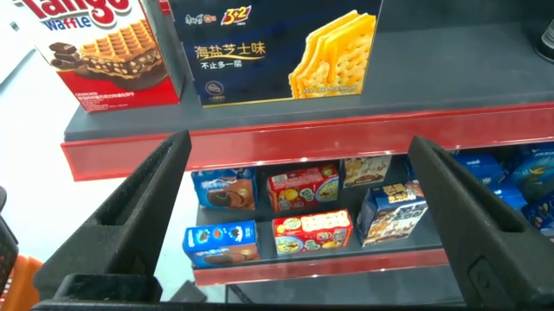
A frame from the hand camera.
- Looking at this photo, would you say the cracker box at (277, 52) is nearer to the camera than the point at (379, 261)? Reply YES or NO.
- YES.
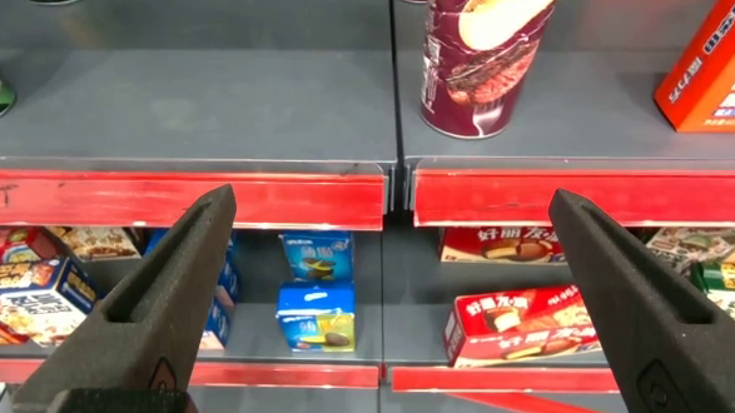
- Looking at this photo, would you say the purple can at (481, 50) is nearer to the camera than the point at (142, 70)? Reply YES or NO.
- YES.
